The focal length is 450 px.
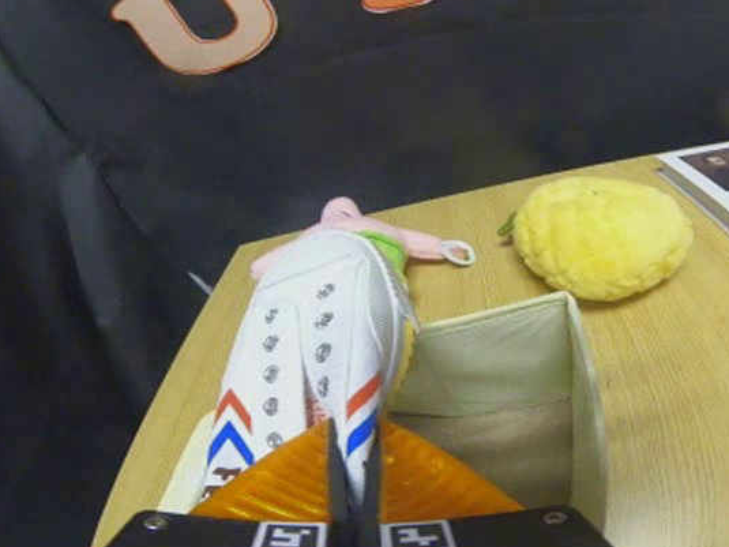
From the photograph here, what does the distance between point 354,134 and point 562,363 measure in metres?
0.60

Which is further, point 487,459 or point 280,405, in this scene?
point 487,459

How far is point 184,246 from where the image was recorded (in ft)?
3.19

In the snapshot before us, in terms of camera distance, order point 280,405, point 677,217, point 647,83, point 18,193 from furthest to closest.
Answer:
point 18,193 → point 647,83 → point 677,217 → point 280,405

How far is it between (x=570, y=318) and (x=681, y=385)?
15.2cm

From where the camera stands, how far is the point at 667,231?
31.9 centimetres

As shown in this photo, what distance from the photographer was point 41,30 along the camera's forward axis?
0.60m

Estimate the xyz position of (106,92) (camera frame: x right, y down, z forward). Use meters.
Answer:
(-0.511, -0.413, 0.713)

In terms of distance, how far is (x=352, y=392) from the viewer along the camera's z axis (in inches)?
5.31

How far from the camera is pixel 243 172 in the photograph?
82.0cm

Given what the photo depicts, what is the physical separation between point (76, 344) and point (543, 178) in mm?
998

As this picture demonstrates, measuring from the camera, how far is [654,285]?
37.3 cm

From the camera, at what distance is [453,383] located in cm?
29.6

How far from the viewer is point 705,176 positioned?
1.421 ft

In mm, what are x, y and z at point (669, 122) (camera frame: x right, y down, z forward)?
(536, -301, 605)

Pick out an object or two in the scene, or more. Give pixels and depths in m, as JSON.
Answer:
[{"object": "open fabric storage box", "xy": [521, 394], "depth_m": 0.294}, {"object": "yellow plush", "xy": [602, 238], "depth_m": 0.333}, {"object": "pink toy", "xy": [412, 240], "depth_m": 0.534}, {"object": "white sneaker", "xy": [316, 347], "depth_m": 0.156}]

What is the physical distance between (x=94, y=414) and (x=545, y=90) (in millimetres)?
1158

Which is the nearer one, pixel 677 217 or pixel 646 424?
pixel 646 424
